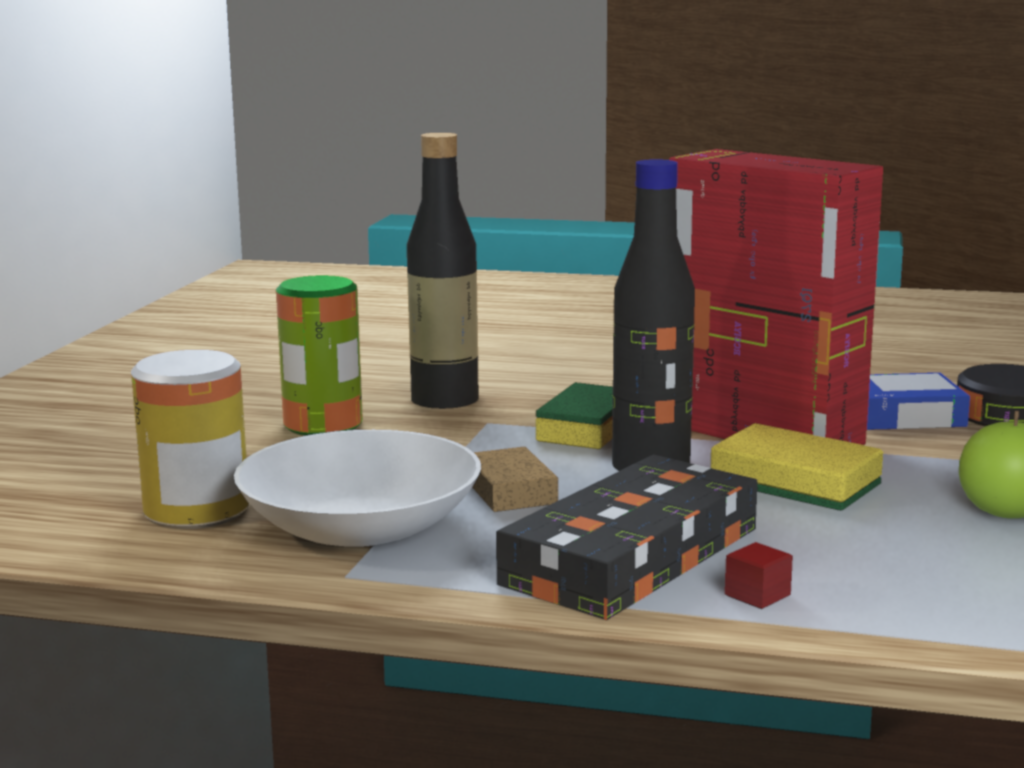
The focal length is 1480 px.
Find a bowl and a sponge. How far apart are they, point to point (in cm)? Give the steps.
Bowl: at (358, 484), depth: about 107.3 cm
Sponge: at (801, 465), depth: about 105.2 cm
Difference across the image: about 31.7 cm
Depth difference = 107.3 - 105.2 = 2.1 cm
Total distance = sqrt(difference across the image^2 + depth difference^2) = sqrt(31.7^2 + 2.1^2) = 31.8 cm
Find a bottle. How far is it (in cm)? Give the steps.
Location: (442, 286)
Edge pixels: (439, 133), (444, 408)
Span in the image = sqrt((444 - 439)^2 + (408 - 133)^2) = 275 px
Actual span: about 23.4 cm
Depth = focal length * actual span / span in the image = 1480 * 23.4 / 275 = 125.9 cm
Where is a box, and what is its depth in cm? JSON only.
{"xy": [625, 535], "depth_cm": 90.5}
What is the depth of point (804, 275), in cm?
110.6
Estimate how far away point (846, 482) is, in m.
1.04
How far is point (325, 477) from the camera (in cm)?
107.1
